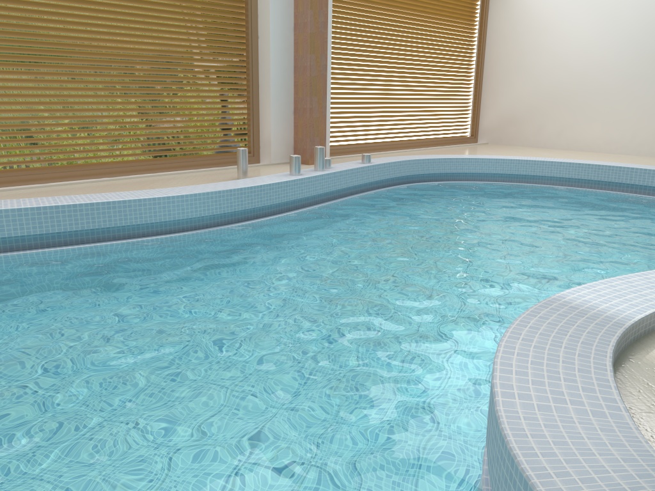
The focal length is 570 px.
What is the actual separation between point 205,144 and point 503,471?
6152mm

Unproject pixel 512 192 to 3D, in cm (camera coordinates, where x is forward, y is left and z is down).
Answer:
(702, -229, -66)

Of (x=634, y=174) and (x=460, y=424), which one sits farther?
(x=634, y=174)

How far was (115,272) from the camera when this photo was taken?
3.70 metres

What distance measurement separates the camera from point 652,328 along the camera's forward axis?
2250 millimetres

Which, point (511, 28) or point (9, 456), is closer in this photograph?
point (9, 456)

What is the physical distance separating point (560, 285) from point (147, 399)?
2601 millimetres

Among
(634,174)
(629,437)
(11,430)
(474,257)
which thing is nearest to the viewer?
(629,437)

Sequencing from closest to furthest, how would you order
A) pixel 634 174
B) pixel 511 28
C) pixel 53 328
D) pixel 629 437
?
pixel 629 437, pixel 53 328, pixel 634 174, pixel 511 28

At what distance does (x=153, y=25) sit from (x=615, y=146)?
23.9 ft

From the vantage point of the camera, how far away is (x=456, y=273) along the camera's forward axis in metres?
3.79

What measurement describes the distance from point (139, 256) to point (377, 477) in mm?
2805

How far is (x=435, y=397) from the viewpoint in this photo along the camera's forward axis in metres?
2.23

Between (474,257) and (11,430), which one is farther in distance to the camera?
(474,257)

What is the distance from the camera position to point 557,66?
9.66 metres

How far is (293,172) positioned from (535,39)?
6.39 meters

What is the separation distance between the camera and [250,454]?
1860 mm

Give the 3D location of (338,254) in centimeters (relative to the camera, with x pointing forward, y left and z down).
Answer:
(419, -8, 6)

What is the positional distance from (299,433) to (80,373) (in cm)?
102

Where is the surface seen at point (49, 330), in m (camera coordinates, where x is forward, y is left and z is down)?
(2.79, 1.37, 0.42)

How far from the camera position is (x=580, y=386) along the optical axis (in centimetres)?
165

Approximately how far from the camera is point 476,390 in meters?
2.29

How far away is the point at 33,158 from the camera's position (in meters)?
13.4
